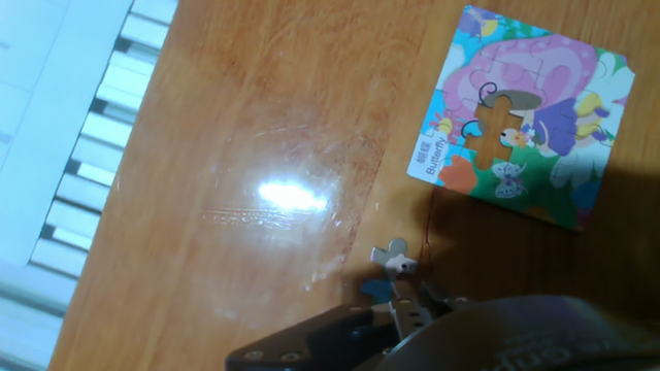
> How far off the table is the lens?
0.312m
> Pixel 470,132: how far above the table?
0.000m
